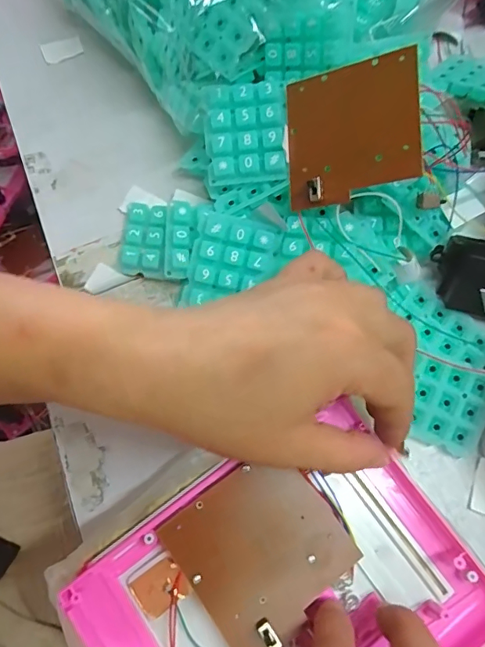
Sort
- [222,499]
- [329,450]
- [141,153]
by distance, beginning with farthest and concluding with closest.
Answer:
[141,153], [222,499], [329,450]

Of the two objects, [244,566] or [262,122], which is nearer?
[244,566]

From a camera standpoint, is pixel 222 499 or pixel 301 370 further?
pixel 222 499

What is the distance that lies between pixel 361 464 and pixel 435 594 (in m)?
0.076

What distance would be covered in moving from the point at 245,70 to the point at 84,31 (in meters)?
0.158

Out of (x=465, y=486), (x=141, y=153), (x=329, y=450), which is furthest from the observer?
(x=141, y=153)

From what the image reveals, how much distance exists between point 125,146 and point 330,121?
147 mm

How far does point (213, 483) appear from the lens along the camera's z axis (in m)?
0.229

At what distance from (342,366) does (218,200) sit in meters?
0.153

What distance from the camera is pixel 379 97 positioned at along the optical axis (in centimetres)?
24.8

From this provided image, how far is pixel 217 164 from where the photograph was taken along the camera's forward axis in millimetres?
276

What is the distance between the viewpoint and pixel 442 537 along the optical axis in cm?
23.1

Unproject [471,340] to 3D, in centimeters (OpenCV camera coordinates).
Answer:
(13.8, 1.0, 28.4)

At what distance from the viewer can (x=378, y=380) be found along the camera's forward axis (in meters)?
0.186

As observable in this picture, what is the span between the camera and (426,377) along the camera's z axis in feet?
0.883

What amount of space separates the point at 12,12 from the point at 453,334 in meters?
0.414

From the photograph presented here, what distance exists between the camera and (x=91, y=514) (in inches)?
10.39

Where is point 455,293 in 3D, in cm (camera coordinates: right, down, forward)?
(13.1, -1.8, 28.8)

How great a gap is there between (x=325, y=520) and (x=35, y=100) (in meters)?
0.344

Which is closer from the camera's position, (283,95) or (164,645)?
(164,645)

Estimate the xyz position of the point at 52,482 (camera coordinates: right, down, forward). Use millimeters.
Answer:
(-131, 109, 325)

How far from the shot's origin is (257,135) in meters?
0.274

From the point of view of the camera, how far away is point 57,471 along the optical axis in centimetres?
33.0
